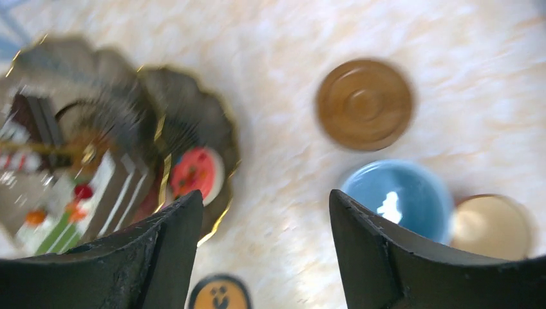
- If the light blue mug gets towed away from the middle of the image, which side goes first, right or left?
- right
- With 12 o'clock as straight ahead, which is closer to the direction of the light blue mug for a viewer in front of the camera looking back at it: 9 o'clock or 3 o'clock?
- 9 o'clock
